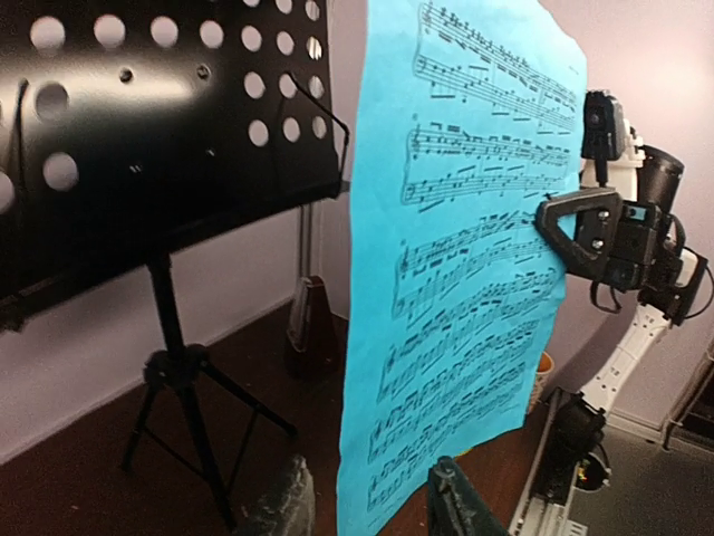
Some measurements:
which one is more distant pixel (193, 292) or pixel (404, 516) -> pixel (193, 292)
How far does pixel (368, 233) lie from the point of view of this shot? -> 11.1 centimetres
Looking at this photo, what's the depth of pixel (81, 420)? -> 53.6 centimetres
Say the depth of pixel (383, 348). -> 13.4 centimetres
